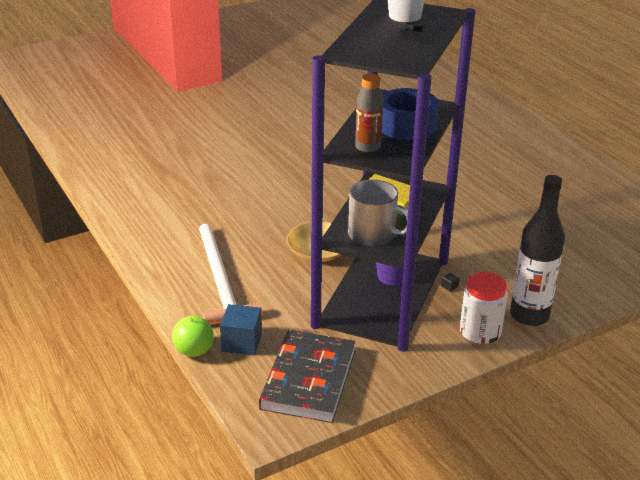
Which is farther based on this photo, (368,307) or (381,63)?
(368,307)

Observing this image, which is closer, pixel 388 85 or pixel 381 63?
pixel 381 63

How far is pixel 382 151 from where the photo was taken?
5.276 ft

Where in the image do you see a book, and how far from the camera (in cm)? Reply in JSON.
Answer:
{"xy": [308, 376], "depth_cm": 164.8}

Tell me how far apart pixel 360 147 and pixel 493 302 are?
1.222 feet

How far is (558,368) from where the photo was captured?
283.3cm

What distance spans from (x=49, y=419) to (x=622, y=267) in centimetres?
159.1

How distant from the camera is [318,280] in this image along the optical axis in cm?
172.5

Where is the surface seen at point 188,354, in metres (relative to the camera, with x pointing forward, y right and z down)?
(1.696, -0.234, 0.204)

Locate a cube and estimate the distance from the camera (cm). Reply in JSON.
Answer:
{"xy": [450, 282], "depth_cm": 187.4}

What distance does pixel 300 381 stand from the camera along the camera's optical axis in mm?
1637

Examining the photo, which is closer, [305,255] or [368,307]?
[368,307]

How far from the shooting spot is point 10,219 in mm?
3449

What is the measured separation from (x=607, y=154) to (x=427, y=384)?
8.193 feet

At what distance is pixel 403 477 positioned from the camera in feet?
8.15

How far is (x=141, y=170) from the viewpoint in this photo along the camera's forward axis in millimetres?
2256

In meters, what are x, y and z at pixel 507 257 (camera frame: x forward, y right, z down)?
(1.985, 0.390, 0.036)

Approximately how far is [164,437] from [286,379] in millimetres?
1058

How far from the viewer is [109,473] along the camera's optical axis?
2484 mm
